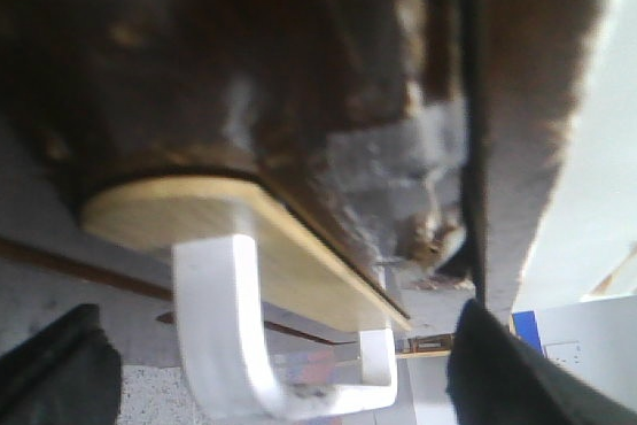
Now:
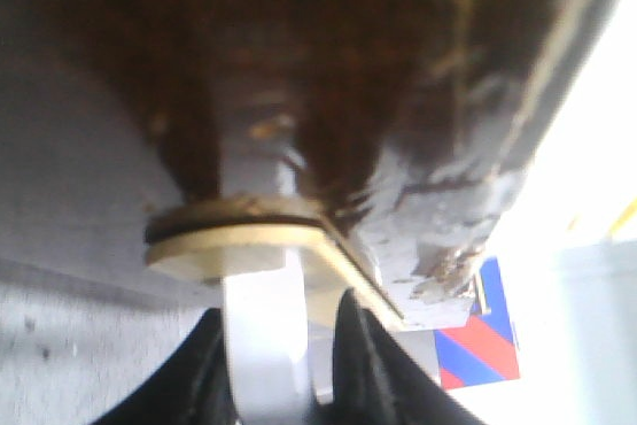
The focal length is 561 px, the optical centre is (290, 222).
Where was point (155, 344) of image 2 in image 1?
[175, 410]
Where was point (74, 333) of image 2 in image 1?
hidden
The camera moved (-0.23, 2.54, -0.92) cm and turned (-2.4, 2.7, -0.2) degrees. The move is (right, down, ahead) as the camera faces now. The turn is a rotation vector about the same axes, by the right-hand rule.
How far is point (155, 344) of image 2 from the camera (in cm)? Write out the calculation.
Same point in image 1: (175, 410)
Lens distortion: small
Corrected for the turn = (175, 410) rotated by (2.4, -2.7, 0.2) degrees = (148, 386)
Shift in y = 386 - 344 = 42 px
Pixels from centre = 386 - 222 = 164 px
Depth = (focal length * move down - pixels from centre * move ahead) / shift = (561 * 2.54 - 164 * (-0.92)) / 42 = (1424.94 - (-150.88)) / 42 = 1575.82 / 42 = 37.5 cm
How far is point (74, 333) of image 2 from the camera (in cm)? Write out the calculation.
Same point in image 1: hidden, so can't triangulate
Depth by eye: about 29.8 cm
